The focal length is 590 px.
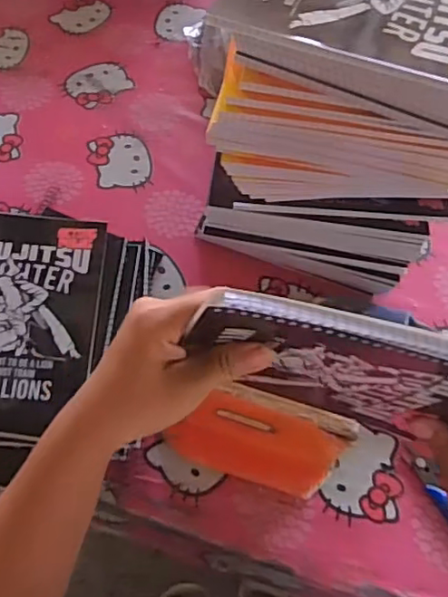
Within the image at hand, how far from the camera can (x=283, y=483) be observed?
0.55 metres

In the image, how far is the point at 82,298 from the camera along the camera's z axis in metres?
0.55

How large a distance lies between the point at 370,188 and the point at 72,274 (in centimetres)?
28.5

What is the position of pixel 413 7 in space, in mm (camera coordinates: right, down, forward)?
(134, -207, 405)

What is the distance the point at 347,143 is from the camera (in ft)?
1.56

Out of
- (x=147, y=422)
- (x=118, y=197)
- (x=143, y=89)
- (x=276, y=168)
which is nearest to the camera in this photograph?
(x=147, y=422)

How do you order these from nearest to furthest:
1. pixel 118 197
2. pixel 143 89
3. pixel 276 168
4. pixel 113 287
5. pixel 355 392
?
pixel 355 392 < pixel 276 168 < pixel 113 287 < pixel 118 197 < pixel 143 89

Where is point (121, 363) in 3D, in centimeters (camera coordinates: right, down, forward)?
(-5.6, 3.3, 32.1)

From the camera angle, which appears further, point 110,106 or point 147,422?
point 110,106

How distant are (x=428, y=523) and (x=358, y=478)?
6.3cm

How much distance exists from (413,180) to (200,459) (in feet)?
1.00

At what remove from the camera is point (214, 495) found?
54.9 cm

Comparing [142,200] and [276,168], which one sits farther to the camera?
[142,200]

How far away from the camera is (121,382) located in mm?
322

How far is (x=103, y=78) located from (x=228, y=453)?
490 millimetres

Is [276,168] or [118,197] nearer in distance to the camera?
[276,168]

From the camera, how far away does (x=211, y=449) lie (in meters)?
0.56

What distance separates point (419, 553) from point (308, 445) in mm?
117

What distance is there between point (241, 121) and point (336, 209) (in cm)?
13.3

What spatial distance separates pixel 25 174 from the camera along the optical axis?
66.9 cm

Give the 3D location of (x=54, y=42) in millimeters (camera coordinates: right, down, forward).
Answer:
(-236, -359, 764)

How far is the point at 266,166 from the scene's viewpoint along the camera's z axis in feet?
1.65

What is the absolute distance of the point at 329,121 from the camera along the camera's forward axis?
458mm
